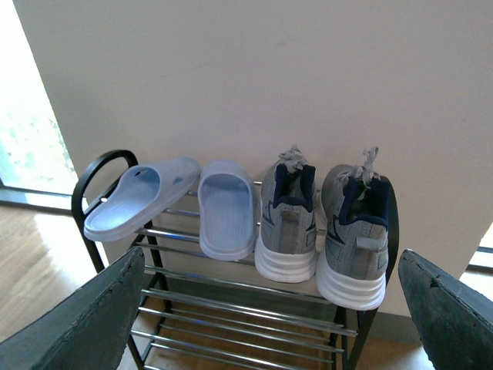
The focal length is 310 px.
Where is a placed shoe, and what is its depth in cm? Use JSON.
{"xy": [285, 248], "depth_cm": 37.8}
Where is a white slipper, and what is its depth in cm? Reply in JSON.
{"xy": [124, 207], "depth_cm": 45.3}
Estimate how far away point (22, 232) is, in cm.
133.2
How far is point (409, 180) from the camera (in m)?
0.55
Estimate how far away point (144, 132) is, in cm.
60.5
